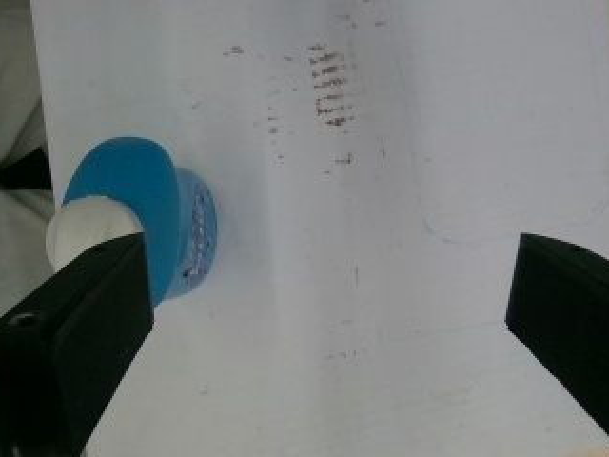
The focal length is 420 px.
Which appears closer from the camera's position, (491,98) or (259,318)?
(259,318)

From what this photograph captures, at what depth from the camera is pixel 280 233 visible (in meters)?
0.345

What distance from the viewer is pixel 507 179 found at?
366mm

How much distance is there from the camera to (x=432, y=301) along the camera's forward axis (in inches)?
14.00

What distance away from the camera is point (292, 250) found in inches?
13.60

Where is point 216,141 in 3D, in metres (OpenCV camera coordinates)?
(-0.074, -0.072, 0.342)

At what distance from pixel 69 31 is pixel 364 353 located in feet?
1.189

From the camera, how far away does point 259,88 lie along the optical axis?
1.135 feet

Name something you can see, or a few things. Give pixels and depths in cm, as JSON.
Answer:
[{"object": "bottle", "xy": [145, 202], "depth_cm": 17.2}]

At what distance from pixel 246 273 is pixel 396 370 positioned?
0.150m

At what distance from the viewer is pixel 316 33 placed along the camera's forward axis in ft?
1.155

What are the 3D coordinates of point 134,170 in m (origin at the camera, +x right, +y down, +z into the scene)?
(-0.074, -0.025, 0.178)

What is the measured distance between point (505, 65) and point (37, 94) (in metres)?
0.491

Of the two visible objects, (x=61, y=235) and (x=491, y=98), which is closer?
(x=61, y=235)

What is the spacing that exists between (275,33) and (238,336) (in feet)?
0.838

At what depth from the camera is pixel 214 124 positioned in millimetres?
342

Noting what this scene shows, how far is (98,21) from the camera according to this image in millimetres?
335

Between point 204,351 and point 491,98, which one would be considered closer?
point 204,351
